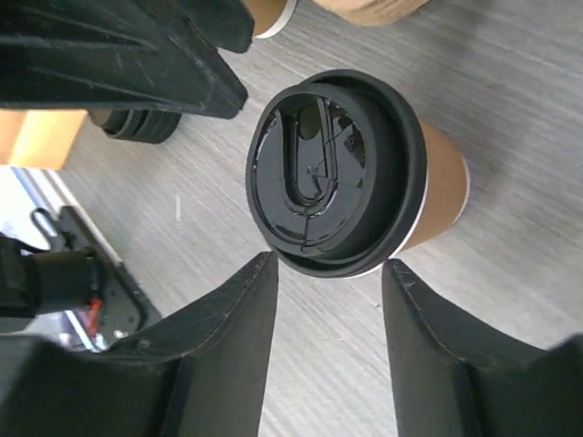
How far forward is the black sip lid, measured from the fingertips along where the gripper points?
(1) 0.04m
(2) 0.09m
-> (1)
